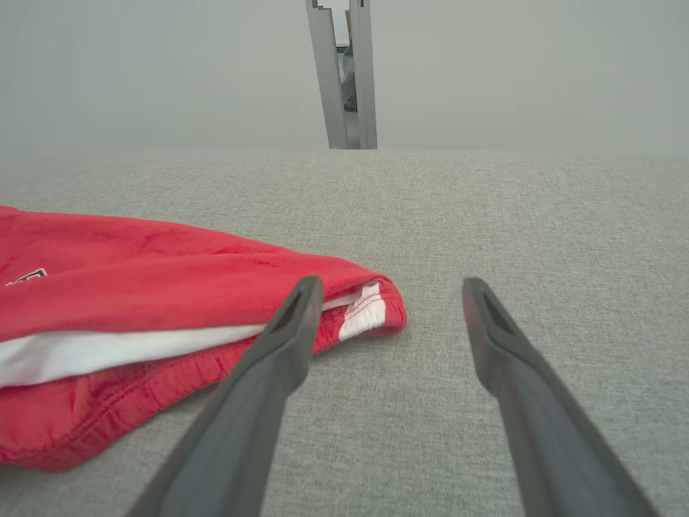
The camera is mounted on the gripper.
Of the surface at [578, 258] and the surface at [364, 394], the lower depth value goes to the surface at [364, 394].
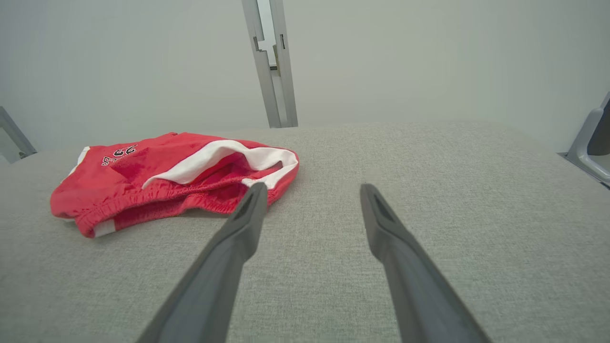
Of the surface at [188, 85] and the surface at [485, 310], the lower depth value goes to the surface at [485, 310].
